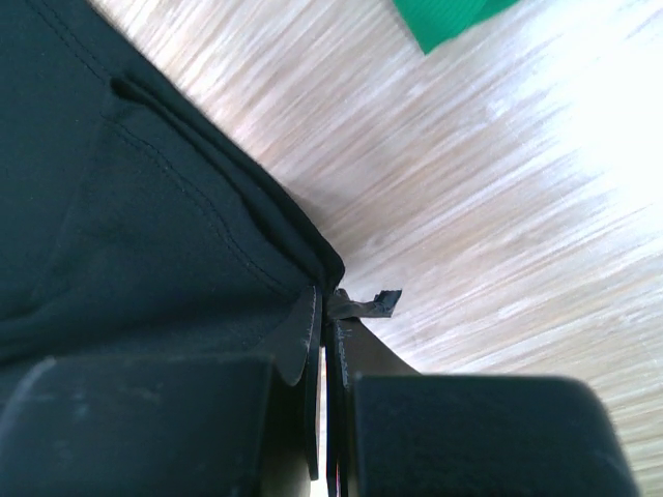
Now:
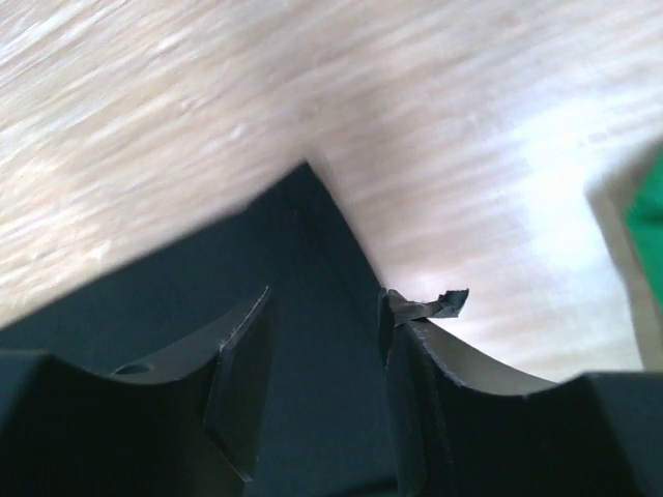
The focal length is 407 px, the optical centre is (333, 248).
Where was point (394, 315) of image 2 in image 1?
on the gripper
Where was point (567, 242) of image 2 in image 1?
out of view
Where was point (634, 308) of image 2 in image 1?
out of view
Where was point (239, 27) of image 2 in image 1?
out of view
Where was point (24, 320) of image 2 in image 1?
out of view
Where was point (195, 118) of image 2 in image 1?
out of view
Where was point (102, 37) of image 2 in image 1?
out of view
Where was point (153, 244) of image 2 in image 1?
out of view
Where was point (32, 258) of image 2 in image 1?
out of view
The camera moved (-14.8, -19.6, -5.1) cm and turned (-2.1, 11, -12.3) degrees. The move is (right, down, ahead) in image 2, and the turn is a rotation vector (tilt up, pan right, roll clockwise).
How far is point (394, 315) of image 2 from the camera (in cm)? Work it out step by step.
Match in image 1: it moves with the camera, so can't triangulate
Depth ≈ 11.5 cm
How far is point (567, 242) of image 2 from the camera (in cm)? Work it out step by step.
Match in image 1: out of view, so can't triangulate
Depth ≈ 15.0 cm
